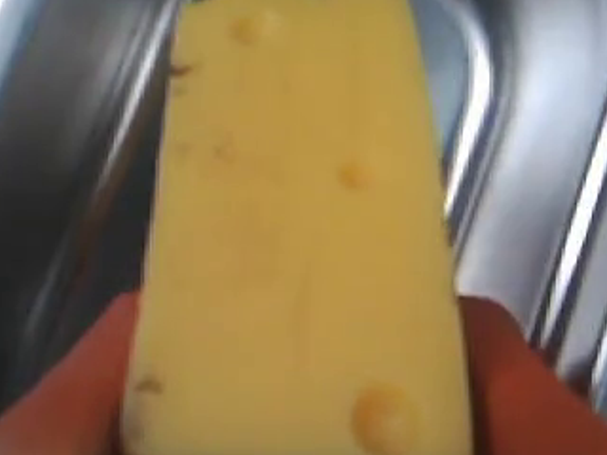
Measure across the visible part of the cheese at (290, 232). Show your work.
Actual size ≈ 3.3 cm
Edges: (150, 232), (448, 232)
Size in pixels = 448 − 150 = 298 px
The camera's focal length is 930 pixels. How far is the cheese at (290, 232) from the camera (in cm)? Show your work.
Distance from the camera = focal length × actual size / size in pixels = 930 × 3.3 / 298 = 10.3 cm
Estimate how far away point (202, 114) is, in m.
0.12
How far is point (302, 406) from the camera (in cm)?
9.2
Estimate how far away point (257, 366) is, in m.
0.09
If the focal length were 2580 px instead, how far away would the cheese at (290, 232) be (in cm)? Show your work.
Distance from the camera = focal length × actual size / size in pixels = 2580 × 3.3 / 298 = 28.6 cm
